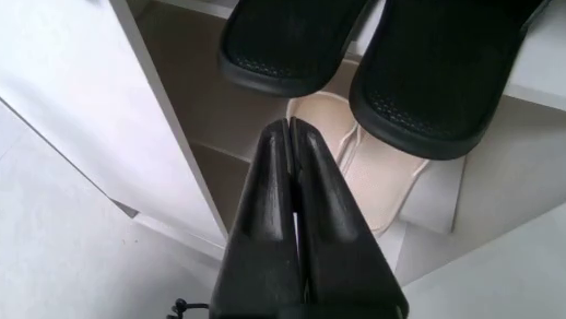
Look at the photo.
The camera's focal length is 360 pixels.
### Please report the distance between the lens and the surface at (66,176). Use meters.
0.89m.

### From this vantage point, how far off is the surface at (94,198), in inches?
34in.

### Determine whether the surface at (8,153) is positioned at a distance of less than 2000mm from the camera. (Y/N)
Y.

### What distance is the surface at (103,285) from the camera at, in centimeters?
76cm.

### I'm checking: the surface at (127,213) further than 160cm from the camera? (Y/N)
N.

